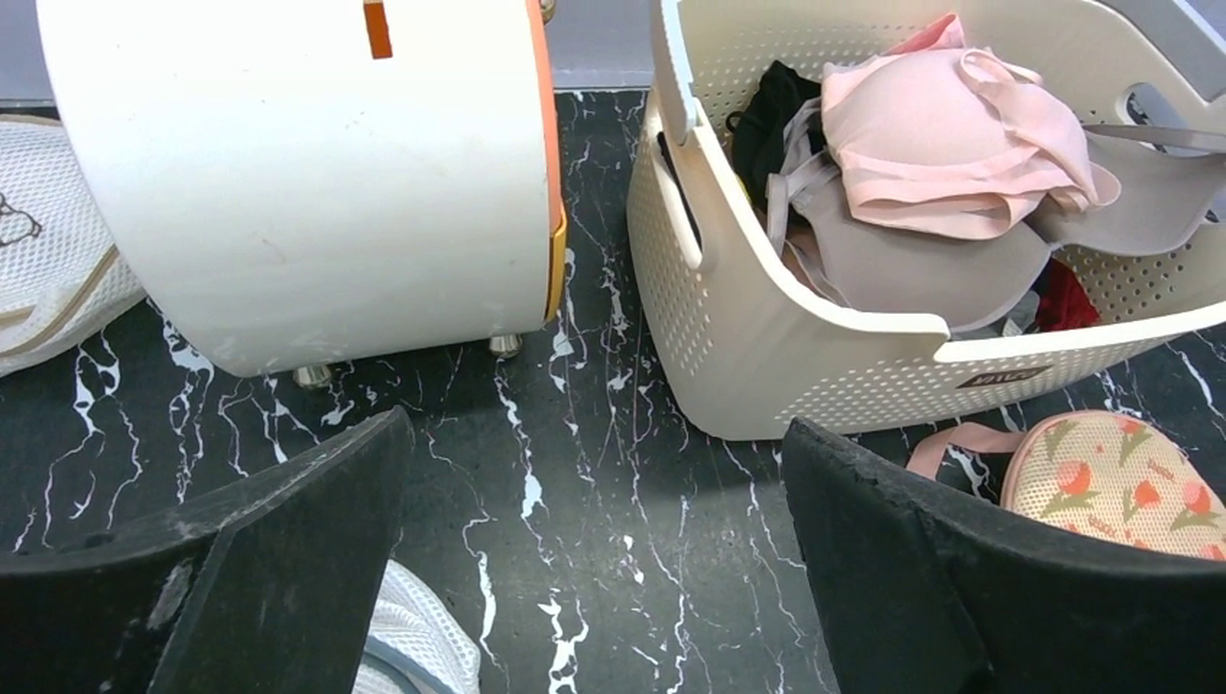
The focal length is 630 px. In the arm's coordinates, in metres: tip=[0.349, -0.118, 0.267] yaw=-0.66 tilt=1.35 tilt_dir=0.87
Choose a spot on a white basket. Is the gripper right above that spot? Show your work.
White basket: at (772, 354)
Where the gripper would land: (528, 578)
Error right in the picture ≈ 0.105 m
Error up in the picture ≈ 0.088 m
Picture right, in the arm's axes = (cos(yaw), sin(yaw)) = (cos(-0.66), sin(-0.66)) = (0.790, -0.613)
Picture up, in the arm's axes = (-sin(yaw), cos(yaw)) = (0.613, 0.790)
Move = error right × picture right + error up × picture up = 0.105 × (0.790, -0.613) + 0.088 × (0.613, 0.790) = (0.137, 0.005) m
Goal = tip + move = (0.349, -0.118) + (0.137, 0.005) = (0.486, -0.113) m
Length of the move = √(0.137² + 0.005²) = 0.137 m
Lined up (within 0.02 m)? 0.137 ≥ 0.02, so no
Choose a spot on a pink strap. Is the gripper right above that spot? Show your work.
Pink strap: at (972, 437)
Where the gripper would land: (528, 578)
Error right in the picture ≈ 0.314 m
Error up in the picture ≈ 0.102 m
Picture right, in the arm's axes = (cos(yaw), sin(yaw)) = (cos(-0.66), sin(-0.66)) = (0.790, -0.613)
Picture up, in the arm's axes = (-sin(yaw), cos(yaw)) = (0.613, 0.790)
Move = error right × picture right + error up × picture up = 0.314 × (0.790, -0.613) + 0.102 × (0.613, 0.790) = (0.311, -0.112) m
Goal = tip + move = (0.349, -0.118) + (0.311, -0.112) = (0.660, -0.230) m
Length of the move = √(0.311² + (-0.112)²) = 0.331 m
Lined up (within 0.02 m)? 0.331 ≥ 0.02, so no
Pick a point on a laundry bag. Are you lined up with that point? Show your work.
Laundry bag: at (70, 285)
Where the gripper would land: (528, 578)
Error right in the picture ≈ -0.289 m
Error up in the picture ≈ 0.153 m
Picture right, in the arm's axes = (cos(yaw), sin(yaw)) = (cos(-0.66), sin(-0.66)) = (0.790, -0.613)
Picture up, in the arm's axes = (-sin(yaw), cos(yaw)) = (0.613, 0.790)
Move = error right × picture right + error up × picture up = -0.289 × (0.790, -0.613) + 0.153 × (0.613, 0.790) = (-0.135, 0.298) m
Goal = tip + move = (0.349, -0.118) + (-0.135, 0.298) = (0.214, 0.180) m
Length of the move = √((-0.135)² + 0.298²) = 0.327 m
Lined up (within 0.02 m)? 0.327 ≥ 0.02, so no
